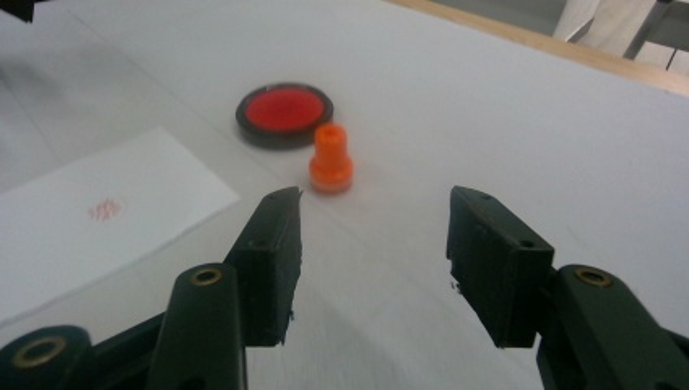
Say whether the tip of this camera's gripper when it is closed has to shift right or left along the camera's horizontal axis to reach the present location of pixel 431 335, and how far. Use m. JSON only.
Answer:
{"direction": "right", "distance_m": 0.029}

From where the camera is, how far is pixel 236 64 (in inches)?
12.80

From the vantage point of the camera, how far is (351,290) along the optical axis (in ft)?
0.554

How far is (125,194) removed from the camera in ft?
0.690

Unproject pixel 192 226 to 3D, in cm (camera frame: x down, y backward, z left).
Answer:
(1.8, -19.4, 8.3)

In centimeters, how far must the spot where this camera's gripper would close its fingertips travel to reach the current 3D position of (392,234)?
8.2

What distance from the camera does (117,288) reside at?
0.550ft

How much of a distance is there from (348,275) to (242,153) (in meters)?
0.116

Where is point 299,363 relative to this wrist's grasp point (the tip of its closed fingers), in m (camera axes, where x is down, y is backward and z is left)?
(0.063, -0.033, 0.027)

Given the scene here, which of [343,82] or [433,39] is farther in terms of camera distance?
[433,39]

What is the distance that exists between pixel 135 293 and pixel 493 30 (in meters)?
0.463

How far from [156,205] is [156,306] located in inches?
2.60

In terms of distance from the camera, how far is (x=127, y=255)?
180 millimetres

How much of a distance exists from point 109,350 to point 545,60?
0.393m

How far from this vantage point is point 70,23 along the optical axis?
1.260 feet

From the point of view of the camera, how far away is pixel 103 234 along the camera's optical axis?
18.9cm

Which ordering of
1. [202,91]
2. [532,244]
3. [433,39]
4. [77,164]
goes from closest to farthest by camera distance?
[532,244], [77,164], [202,91], [433,39]

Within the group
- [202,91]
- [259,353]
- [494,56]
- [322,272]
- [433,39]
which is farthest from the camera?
[433,39]

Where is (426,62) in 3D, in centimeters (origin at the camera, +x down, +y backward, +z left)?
(-12.3, -33.0, -7.7)

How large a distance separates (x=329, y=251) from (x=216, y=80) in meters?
0.204

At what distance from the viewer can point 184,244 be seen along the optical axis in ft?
0.610

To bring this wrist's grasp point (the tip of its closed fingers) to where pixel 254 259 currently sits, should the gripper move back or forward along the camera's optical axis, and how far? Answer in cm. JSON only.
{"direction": "back", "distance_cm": 4.1}

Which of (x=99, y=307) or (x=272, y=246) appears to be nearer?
(x=272, y=246)

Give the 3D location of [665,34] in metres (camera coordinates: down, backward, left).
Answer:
(-0.561, -1.238, -1.131)

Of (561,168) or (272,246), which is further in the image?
(561,168)

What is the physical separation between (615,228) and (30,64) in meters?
0.476

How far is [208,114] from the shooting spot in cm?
26.9
